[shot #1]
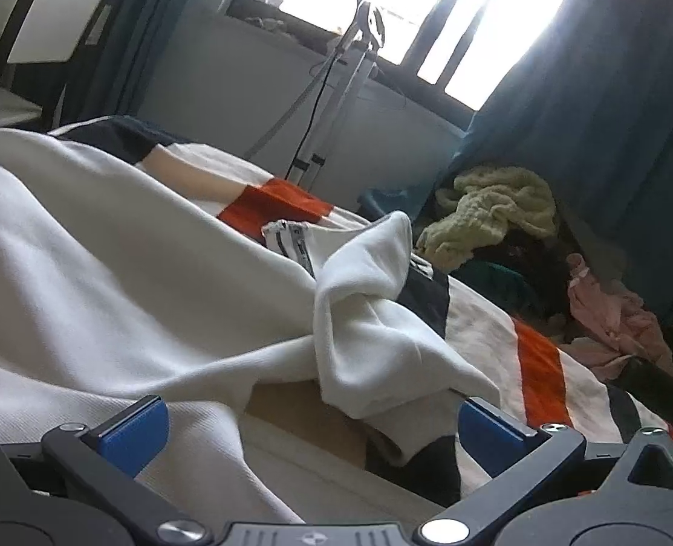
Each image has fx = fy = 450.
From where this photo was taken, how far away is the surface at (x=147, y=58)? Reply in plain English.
145 cm from the camera.
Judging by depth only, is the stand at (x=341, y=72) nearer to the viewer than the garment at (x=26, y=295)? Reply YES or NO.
NO
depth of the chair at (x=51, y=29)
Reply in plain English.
Roughly 88 cm from the viewpoint.
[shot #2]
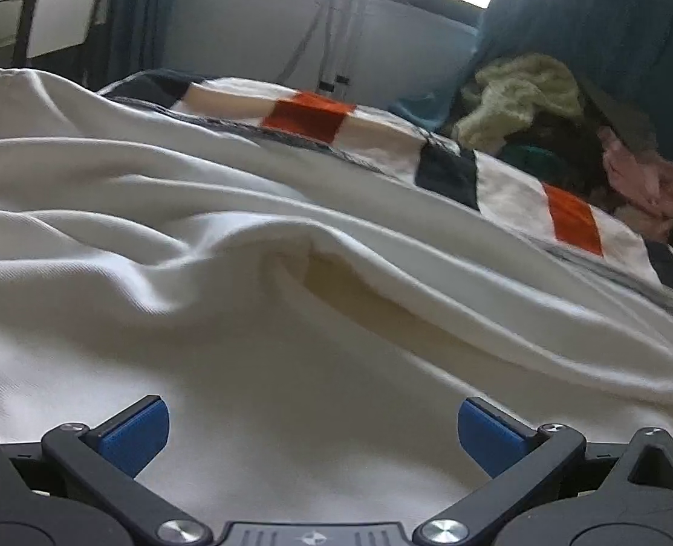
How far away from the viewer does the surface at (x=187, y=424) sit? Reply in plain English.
It's 20 cm away.
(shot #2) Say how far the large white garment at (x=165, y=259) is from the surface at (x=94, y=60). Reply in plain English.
It comes to 169 cm.
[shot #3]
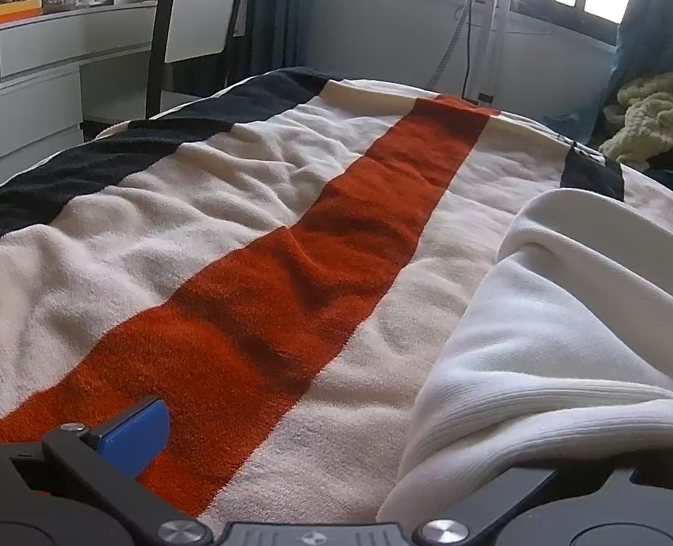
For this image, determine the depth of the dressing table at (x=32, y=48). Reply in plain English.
79 cm or so.
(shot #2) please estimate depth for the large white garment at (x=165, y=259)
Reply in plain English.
Approximately 25 cm.
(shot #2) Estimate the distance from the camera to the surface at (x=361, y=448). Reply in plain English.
About 22 cm.
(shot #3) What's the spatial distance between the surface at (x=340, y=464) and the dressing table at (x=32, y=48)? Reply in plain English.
114 cm
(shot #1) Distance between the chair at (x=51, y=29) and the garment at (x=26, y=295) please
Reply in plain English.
Straight line: 110 cm.
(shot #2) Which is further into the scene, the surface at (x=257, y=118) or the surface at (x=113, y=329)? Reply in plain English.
the surface at (x=257, y=118)
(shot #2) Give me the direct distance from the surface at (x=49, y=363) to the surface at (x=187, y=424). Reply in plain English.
Around 8 cm.
